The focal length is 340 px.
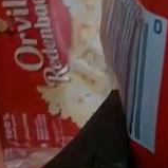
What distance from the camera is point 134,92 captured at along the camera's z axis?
2.76 inches

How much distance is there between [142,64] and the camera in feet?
0.22

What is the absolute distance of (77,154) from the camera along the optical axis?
0.216 feet

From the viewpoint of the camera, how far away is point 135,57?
6.9cm

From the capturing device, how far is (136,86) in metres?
0.07

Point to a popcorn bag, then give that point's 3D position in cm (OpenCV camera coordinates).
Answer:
(165, 11), at (1.4, -1.3, 5.8)

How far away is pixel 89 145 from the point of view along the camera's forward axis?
0.07 metres

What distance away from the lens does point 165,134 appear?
6.6 cm
